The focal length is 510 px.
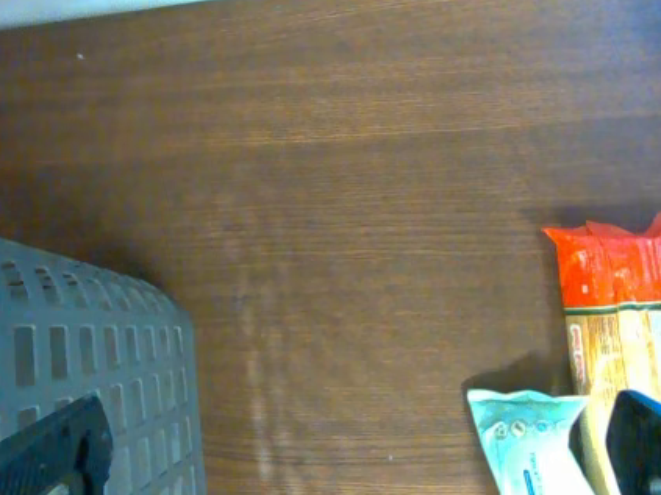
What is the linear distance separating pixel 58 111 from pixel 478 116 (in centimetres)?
40.4

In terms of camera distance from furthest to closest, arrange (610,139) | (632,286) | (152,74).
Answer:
(152,74), (610,139), (632,286)

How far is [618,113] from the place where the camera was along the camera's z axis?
0.389 m

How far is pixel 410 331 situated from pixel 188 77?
12.30 inches

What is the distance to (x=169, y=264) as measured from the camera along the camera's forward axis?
1.527 feet

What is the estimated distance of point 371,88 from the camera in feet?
1.446

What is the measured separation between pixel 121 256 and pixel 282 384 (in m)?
0.192

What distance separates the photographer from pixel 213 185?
46.5 centimetres

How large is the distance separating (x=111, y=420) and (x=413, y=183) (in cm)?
27.7

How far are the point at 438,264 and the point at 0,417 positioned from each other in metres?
0.300

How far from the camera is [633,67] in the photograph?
390 millimetres

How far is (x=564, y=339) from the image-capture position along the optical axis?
0.379 meters

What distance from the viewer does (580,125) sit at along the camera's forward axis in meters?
0.395

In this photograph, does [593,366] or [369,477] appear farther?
[369,477]

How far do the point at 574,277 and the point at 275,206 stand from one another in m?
0.249

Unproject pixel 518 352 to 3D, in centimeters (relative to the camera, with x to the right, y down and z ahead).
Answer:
(14.6, 8.1, 38.6)

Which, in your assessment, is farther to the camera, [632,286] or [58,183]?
[58,183]

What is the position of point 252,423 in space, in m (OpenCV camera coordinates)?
(-0.064, 0.147, 0.429)

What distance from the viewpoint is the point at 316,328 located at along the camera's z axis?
1.398 feet

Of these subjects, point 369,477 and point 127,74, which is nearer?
point 369,477

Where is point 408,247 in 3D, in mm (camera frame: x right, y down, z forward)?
(65, 0, 416)

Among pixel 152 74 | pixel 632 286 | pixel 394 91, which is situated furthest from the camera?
pixel 152 74

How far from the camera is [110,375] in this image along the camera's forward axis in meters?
0.311
